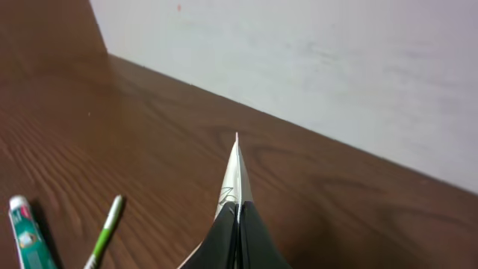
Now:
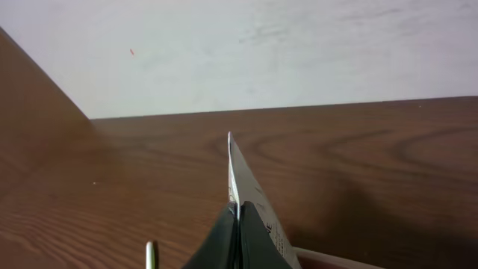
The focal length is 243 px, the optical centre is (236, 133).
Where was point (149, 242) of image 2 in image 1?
[119, 196]
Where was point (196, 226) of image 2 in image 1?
[169, 201]
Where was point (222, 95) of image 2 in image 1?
[244, 88]
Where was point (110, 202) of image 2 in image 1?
[97, 141]
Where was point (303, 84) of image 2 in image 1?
[325, 113]
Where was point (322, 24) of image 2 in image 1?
[370, 66]
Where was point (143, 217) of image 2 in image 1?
[123, 169]
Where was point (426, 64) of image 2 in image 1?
[449, 147]
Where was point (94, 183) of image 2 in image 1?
[89, 116]
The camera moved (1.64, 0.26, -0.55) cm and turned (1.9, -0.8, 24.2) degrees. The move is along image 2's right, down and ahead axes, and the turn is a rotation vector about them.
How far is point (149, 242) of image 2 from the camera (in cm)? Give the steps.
In image 1: (119, 196)
Lens distortion: small
Without the rotation = (119, 196) rotated by (-1.9, 0.8, -24.2) degrees = (160, 246)
Parallax in x = 160 - 149 = 11 px
Pixels from centre = 160 - 236 = -76 px
Depth = (focal length × move right - pixels from centre × move ahead) / parallax = (243 × 1.64 - (-76) × (-0.55)) / 11 = (398.52 - 41.8) / 11 = 356.72 / 11 = 32.4 cm
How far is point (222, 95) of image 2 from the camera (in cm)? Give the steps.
In image 1: (244, 88)
Lens distortion: small
Without the rotation = (244, 88) rotated by (-1.9, 0.8, -24.2) degrees = (230, 96)
Parallax in x = 230 - 222 = 8 px, too small to triangulate
Depth ≈ 48.9 cm
